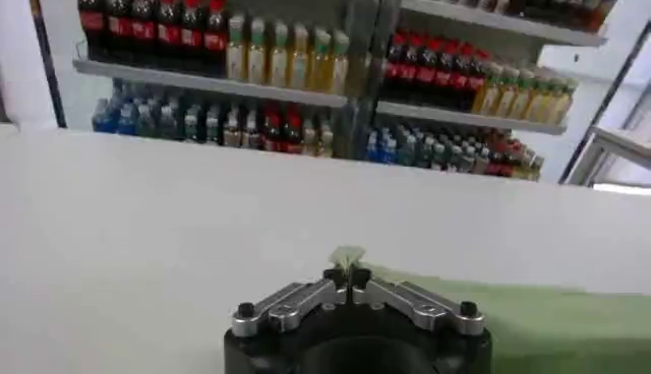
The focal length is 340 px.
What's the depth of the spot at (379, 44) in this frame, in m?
1.060

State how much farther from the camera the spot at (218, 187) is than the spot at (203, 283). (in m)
0.134

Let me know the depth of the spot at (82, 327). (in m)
0.236

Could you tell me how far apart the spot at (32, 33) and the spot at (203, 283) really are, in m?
1.890

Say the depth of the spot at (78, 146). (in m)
0.444

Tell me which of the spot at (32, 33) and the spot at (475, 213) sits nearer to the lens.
spot at (475, 213)

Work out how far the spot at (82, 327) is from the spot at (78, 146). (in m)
0.304

